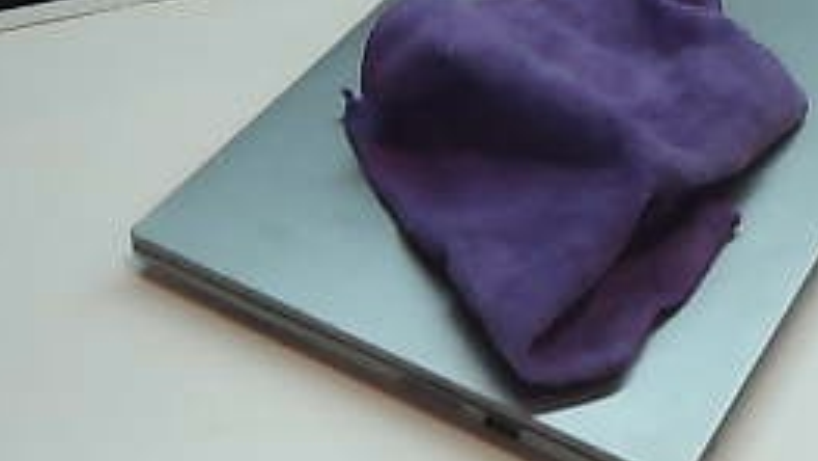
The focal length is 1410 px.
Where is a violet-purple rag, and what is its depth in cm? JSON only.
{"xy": [552, 138], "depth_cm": 50.1}
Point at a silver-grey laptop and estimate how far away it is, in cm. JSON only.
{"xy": [275, 228], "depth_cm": 53.3}
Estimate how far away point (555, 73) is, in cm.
49.8
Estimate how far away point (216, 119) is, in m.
0.61
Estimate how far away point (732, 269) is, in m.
0.52
